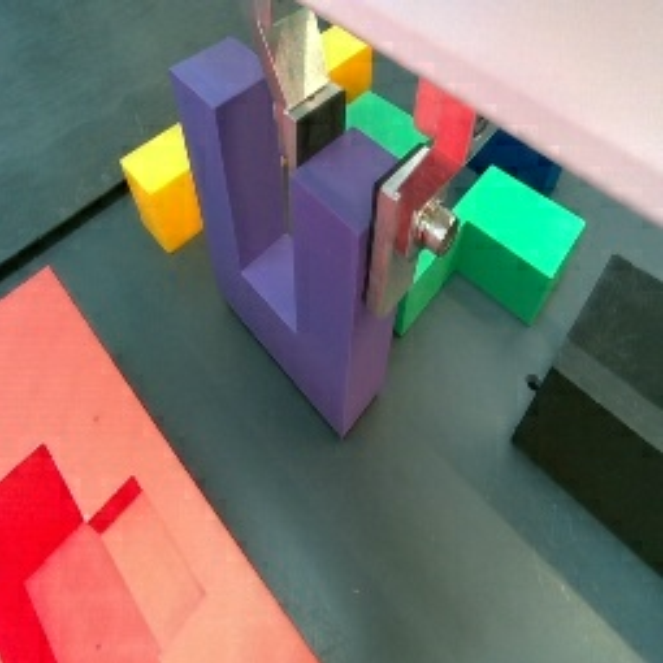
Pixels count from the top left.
The image puts the spot at (274, 352) at a depth of 21 cm.
Seen from the camera, the spot at (334, 68) lies at a depth of 30 cm.
Measured from the camera, the farther of the spot at (248, 419) and the spot at (425, 53) is the spot at (248, 419).
By my estimate, the spot at (232, 438) is 20 cm from the camera.
